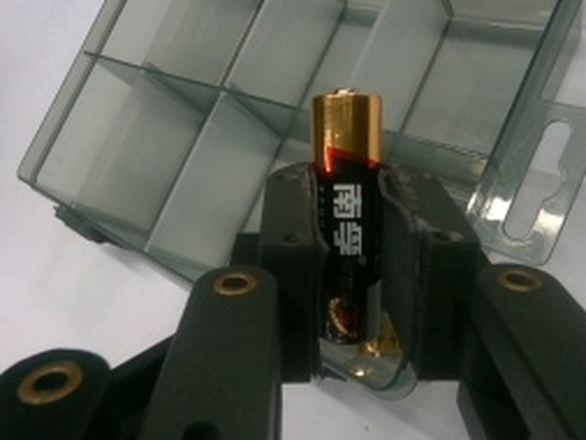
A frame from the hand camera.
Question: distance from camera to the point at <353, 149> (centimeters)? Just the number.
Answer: 9.1

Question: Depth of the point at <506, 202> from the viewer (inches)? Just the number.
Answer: 4.9

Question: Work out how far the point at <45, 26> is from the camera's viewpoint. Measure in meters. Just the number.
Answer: 0.344

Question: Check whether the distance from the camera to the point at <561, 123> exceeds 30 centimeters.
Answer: no

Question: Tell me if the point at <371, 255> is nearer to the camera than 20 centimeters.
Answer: yes

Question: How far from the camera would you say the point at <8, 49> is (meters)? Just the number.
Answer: 0.361

